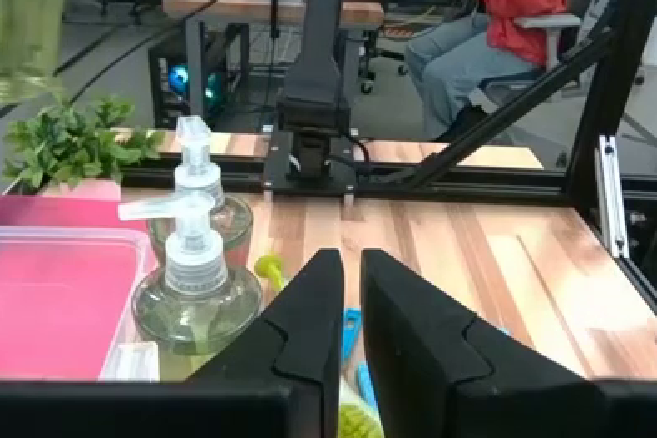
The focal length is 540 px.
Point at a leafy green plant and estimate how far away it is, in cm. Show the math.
Position in the image: (70, 147)
Endpoints: (10, 148), (164, 135)
Apparent size = sqrt((164 - 10)^2 + (148 - 135)^2) = 155 px
True size ≈ 15.9 cm
Distance from the camera = focal length * true size / apparent size = 540 * 15.9 / 155 = 55.4 cm
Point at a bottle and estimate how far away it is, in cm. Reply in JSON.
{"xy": [195, 303], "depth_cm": 23.1}
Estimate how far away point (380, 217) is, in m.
0.647
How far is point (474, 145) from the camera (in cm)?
65.3
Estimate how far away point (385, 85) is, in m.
3.148
